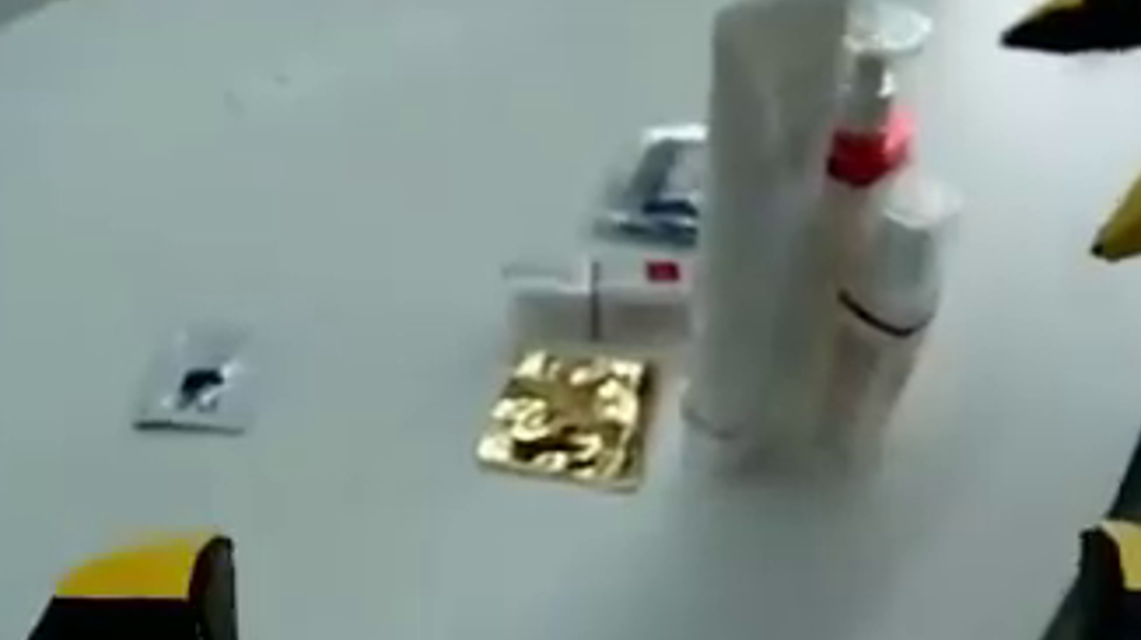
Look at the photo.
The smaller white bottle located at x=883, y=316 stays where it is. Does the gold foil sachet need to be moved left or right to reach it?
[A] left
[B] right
[B] right
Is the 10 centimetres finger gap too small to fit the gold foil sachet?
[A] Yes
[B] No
[B] No
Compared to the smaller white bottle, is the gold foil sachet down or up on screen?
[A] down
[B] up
[A] down
